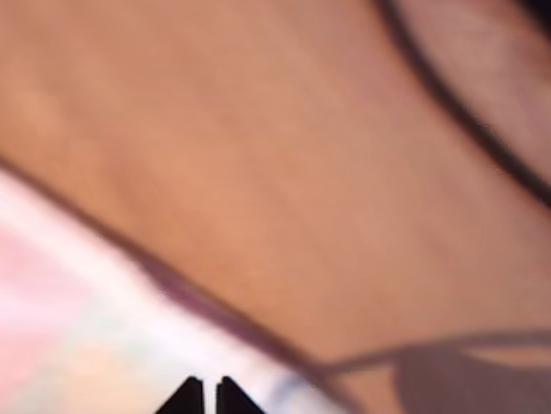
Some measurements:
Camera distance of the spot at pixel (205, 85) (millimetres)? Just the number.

220

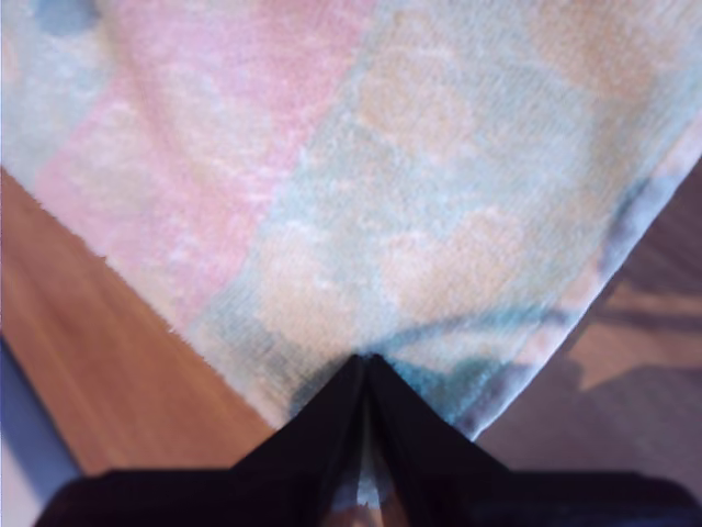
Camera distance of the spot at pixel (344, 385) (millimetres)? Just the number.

110

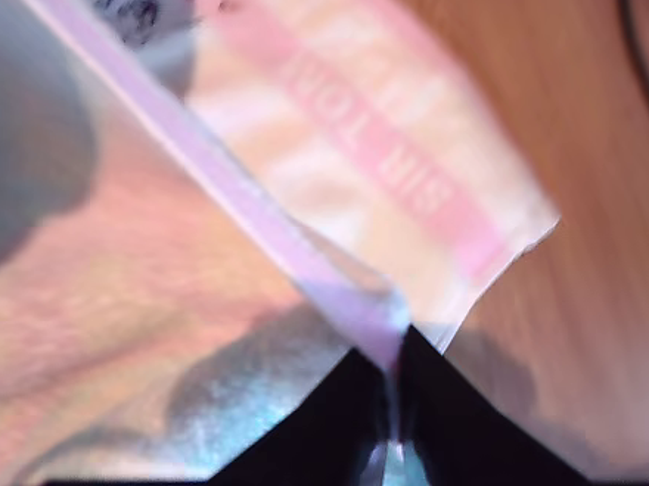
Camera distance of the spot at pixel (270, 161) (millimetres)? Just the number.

260

